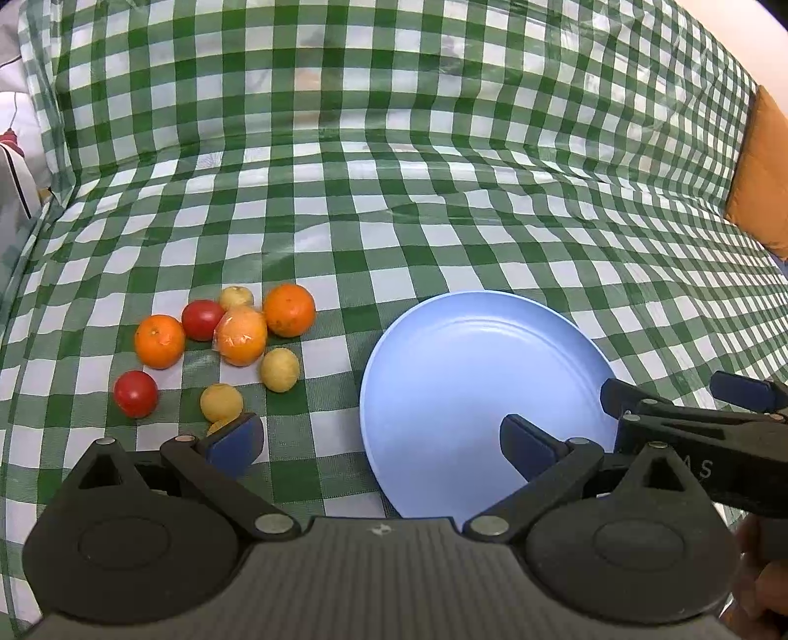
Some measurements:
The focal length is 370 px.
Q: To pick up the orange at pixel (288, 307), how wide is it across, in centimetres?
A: ~3.7 cm.
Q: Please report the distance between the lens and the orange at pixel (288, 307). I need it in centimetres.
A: ~24.6 cm.
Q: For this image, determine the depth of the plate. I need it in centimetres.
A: ~25.9 cm.
